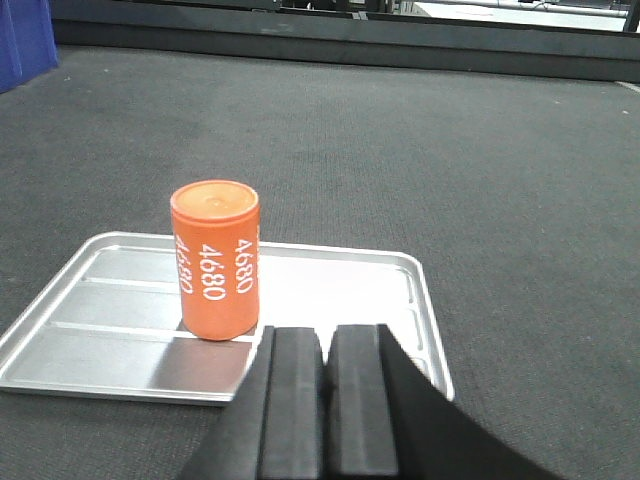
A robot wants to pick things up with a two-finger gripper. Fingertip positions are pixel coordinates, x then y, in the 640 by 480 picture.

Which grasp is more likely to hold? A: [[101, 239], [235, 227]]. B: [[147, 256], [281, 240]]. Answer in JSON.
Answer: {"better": "B", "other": "finger_hits_object"}

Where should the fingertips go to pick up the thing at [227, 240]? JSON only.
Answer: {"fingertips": [[153, 251], [278, 245]]}

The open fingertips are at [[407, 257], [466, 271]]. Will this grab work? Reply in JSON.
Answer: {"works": false, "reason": "slips"}

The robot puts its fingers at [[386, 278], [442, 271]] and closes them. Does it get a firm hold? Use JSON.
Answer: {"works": true}

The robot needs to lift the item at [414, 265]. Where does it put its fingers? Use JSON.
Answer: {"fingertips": [[384, 279], [455, 297]]}

